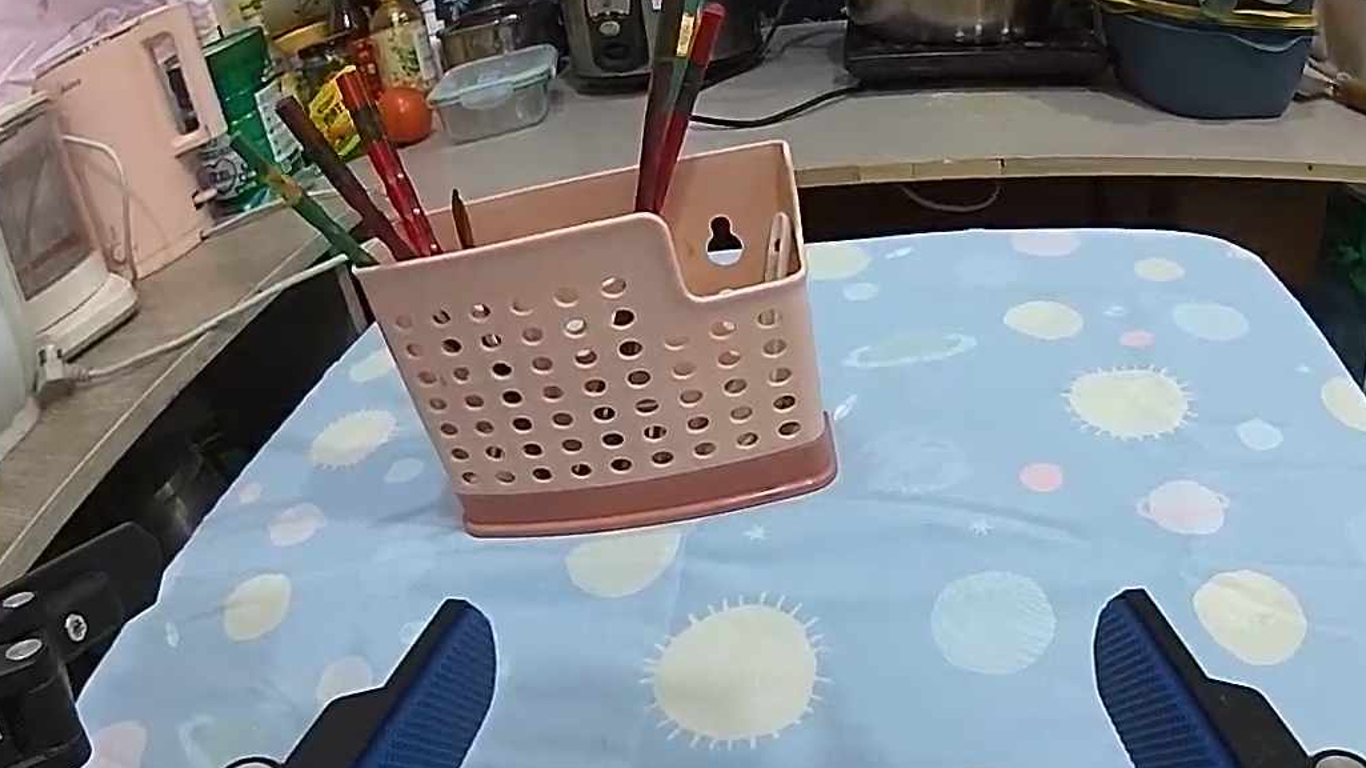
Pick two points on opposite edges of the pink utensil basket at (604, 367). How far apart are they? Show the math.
Actual span: about 16.0 cm
Edges: (567, 180), (638, 526)
Span in pixels = sqrt((638 - 567)^2 + (526 - 180)^2) = 353 px
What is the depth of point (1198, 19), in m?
0.62
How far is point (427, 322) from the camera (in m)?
0.31
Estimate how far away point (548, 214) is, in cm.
35.3
